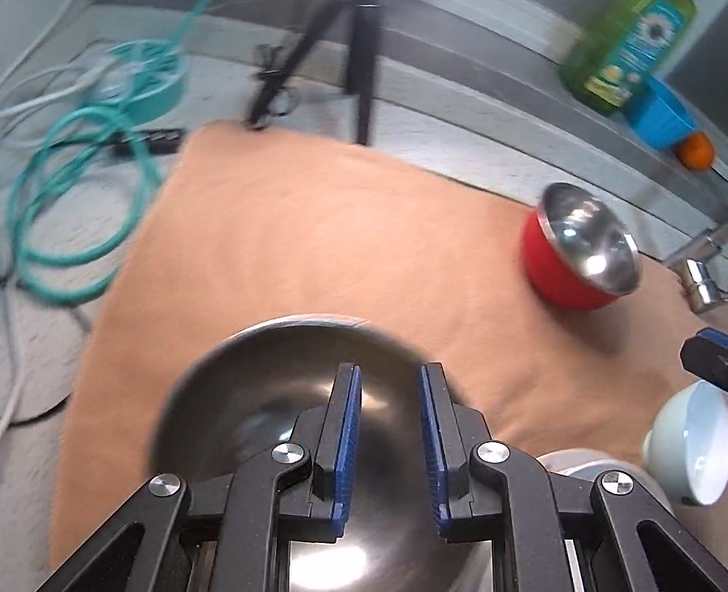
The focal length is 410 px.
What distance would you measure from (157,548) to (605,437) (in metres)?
0.317

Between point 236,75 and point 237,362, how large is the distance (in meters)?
0.346

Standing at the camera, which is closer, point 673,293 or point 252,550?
point 252,550

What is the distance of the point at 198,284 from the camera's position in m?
0.235

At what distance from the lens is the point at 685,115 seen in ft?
1.353

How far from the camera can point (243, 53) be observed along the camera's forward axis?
0.379 metres

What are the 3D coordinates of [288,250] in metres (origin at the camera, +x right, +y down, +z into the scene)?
(-0.050, -0.030, 0.263)

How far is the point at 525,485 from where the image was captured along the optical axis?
6.7 cm

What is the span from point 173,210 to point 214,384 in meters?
0.136

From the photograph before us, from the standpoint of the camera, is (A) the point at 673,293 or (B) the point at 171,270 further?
(A) the point at 673,293

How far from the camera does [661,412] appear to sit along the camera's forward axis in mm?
257

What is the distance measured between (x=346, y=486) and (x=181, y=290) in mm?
189

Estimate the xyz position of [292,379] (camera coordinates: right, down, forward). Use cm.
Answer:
(-3.4, 4.0, 19.0)

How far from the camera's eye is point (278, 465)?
3.09 inches

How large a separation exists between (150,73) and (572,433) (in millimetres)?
478

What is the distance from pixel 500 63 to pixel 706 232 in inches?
12.69

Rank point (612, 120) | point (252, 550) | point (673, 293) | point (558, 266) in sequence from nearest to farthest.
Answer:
point (252, 550), point (558, 266), point (673, 293), point (612, 120)

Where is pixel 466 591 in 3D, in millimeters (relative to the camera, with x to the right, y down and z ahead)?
(51, 159, 171)

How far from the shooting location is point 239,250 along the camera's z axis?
253mm

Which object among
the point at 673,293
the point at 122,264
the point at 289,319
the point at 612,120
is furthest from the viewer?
the point at 612,120

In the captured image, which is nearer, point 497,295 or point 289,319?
point 289,319

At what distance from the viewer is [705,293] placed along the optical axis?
0.355m

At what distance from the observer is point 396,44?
0.368m
